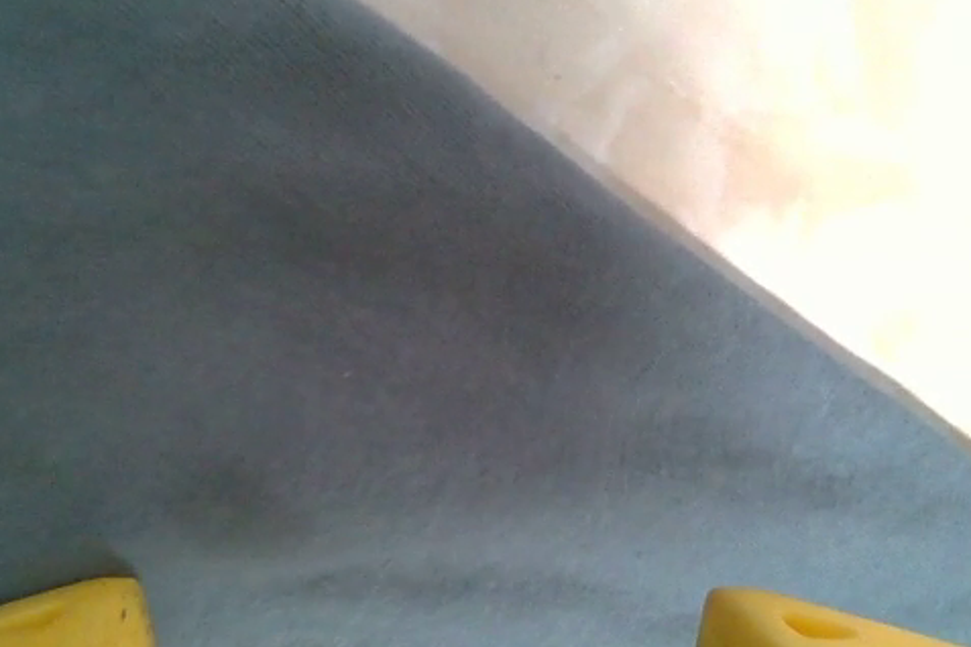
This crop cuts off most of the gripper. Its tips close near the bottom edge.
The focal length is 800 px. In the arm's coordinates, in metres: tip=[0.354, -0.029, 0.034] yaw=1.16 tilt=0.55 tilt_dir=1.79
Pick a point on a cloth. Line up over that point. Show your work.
Cloth: pixel (184, 289)
Where the gripper would land: (363, 563)
Gap right in the picture ≈ -0.023 m
Gap up in the picture ≈ 0.039 m
Picture right, in the arm's axes = (cos(yaw), sin(yaw)) = (cos(1.16), sin(1.16)) = (0.399, 0.917)
Picture up, in the arm's axes = (-sin(yaw), cos(yaw)) = (-0.917, 0.399)
Move = gap right * picture right + gap up * picture up = -0.023 * (0.399, 0.917) + 0.039 * (-0.917, 0.399) = (-0.045, -0.006) m
Target = tip + move = (0.354, -0.029) + (-0.045, -0.006) = (0.309, -0.035) m
Distance to move = sqrt((-0.045)^2 + (-0.006)^2) = 0.045 m
Lined up already (within 0.02 m)? 0.045 >= 0.02, so no
